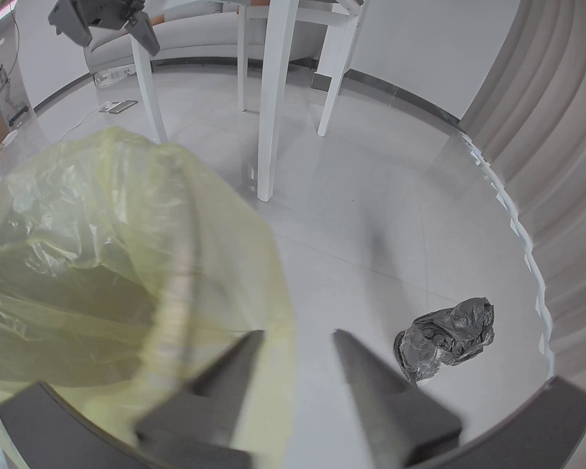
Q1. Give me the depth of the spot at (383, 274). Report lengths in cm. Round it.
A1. 32 cm

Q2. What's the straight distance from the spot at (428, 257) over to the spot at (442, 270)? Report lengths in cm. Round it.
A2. 4 cm

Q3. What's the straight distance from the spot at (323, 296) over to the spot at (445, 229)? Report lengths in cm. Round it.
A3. 38 cm

